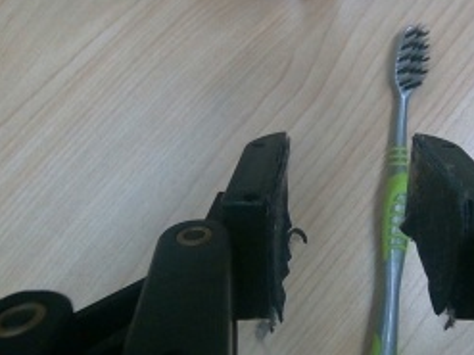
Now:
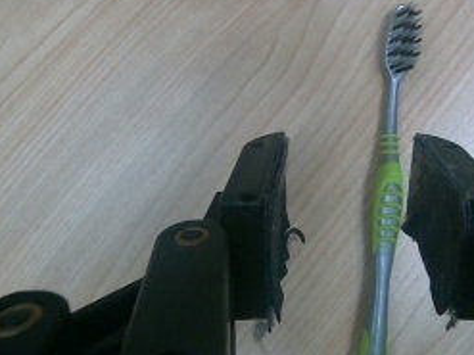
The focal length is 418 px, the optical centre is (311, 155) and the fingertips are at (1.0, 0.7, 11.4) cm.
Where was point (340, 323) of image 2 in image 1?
[351, 329]
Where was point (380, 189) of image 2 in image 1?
[391, 198]
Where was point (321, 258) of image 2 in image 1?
[333, 265]
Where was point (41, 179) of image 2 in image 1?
[66, 187]
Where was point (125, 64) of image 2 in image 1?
[149, 80]
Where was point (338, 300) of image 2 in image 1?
[349, 307]
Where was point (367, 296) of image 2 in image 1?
[378, 303]
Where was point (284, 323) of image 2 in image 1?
[288, 324]
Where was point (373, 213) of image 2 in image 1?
[383, 222]
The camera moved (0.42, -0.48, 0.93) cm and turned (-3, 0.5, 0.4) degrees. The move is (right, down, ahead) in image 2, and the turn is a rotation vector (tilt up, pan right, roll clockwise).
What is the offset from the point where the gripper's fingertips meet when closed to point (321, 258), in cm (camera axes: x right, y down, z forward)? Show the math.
Same point in image 1: (333, 265)
Lens distortion: small
Corrected for the turn = (333, 265) rotated by (3, -0.5, -0.4) degrees = (330, 242)
Shift in y = 242 − 258 = -16 px
Pixels from centre = 242 − 155 = 87 px
Depth = (focal length × move down − pixels from centre × move ahead) ÷ shift = (418 × (-0.48) − 87 × 0.93) ÷ (-16) = (-200.64 − 80.91) ÷ (-16) = -281.55 ÷ (-16) = 17.6 cm
Right of the camera = (x − centre x) × depth ÷ focal length = (321 − 311) × 17.6 ÷ 418 = 0.4 cm
Down from the camera = (y − centre y) × depth ÷ focal length = (258 − 155) × 17.6 ÷ 418 = 4.3 cm
From the fingertips = (right, down, depth) − fingertips = (0.4, 4.3, 17.6) − (1.0, 0.7, 11.4) = (-0.6, 3.6, 6.2) cm
Between the fingers? no
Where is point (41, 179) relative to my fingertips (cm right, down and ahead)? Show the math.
Same point in image 1: (66, 187)
Lens distortion: small
Corrected for the turn = (66, 187) rotated by (3, -0.5, -0.4) degrees = (62, 167)
Shift in x = 62 − 41 = 21 px
Pixels from centre = 62 − 311 = -249 px
Depth = (focal length × move right − pixels from centre × move ahead) ÷ shift = (418 × 0.42 − (-249) × 0.93) ÷ 21 = (175.56 − (-231.57)) ÷ 21 = 407.13 ÷ 21 = 19.4 cm
Right of the camera = (x − centre x) × depth ÷ focal length = (41 − 311) × 19.4 ÷ 418 = -12.5 cm
Down from the camera = (y − centre y) × depth ÷ focal length = (179 − 155) × 19.4 ÷ 418 = 1.1 cm
From the fingertips = (right, down, depth) − fingertips = (-12.5, 1.1, 19.4) − (1.0, 0.7, 11.4) = (-13.5, 0.4, 8.0) cm
Between the fingers? no
